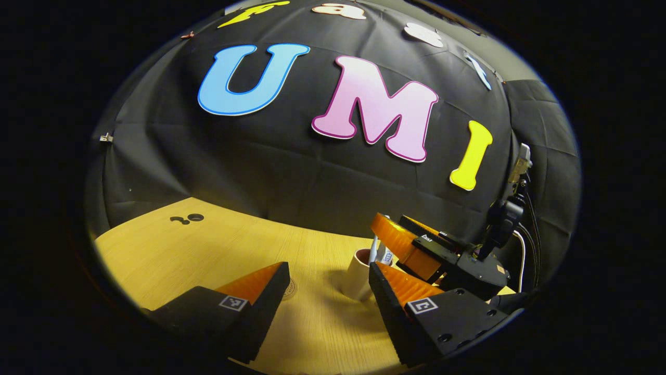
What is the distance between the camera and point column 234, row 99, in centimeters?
About 33.5 centimeters
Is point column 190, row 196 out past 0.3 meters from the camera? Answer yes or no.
Yes
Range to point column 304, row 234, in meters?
About 0.473 meters
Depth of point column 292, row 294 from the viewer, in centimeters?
About 23.5 centimeters
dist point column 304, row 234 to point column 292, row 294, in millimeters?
About 246 millimeters
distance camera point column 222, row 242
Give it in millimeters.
About 314 millimeters
